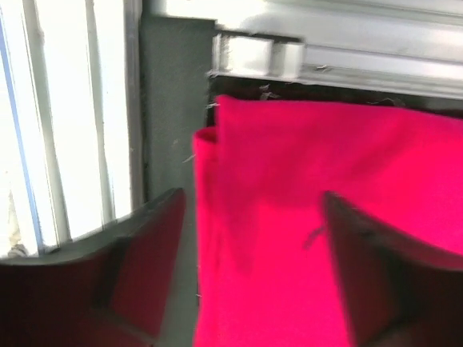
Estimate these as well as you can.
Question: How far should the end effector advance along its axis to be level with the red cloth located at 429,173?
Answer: around 32 millimeters

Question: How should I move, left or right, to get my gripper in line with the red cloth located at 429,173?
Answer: right

